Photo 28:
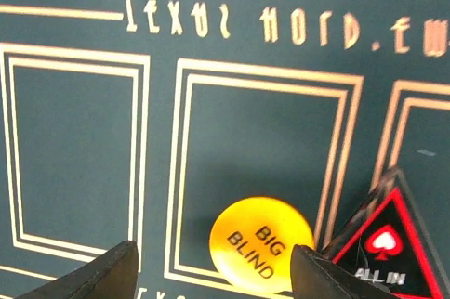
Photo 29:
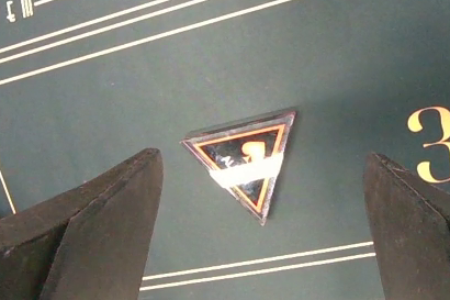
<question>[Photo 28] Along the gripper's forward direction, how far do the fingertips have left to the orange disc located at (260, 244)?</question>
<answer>~0.015m</answer>
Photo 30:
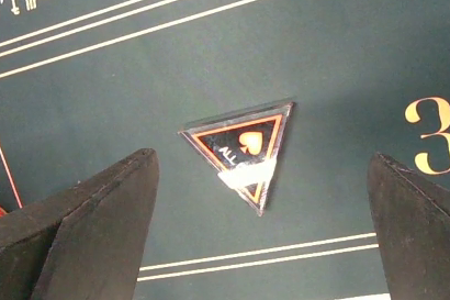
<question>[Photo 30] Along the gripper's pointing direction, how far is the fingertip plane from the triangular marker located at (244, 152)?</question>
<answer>~0.063m</answer>
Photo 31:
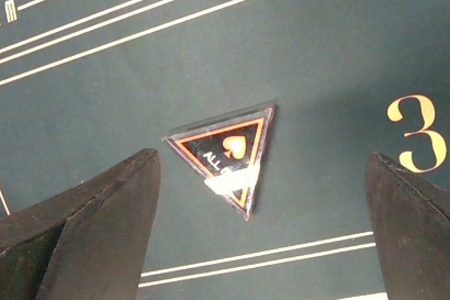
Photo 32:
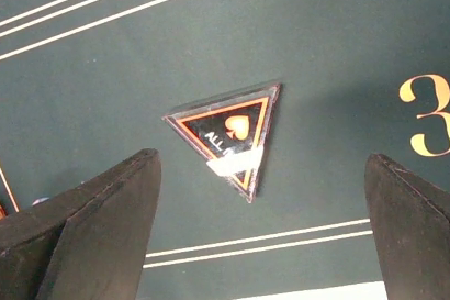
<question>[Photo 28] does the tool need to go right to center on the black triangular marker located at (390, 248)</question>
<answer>yes</answer>
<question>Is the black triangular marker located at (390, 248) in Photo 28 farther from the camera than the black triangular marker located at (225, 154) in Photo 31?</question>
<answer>no</answer>
